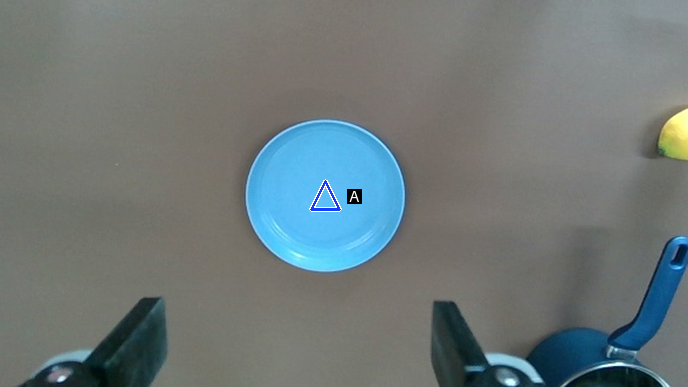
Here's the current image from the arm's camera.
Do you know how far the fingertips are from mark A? 42.2 cm
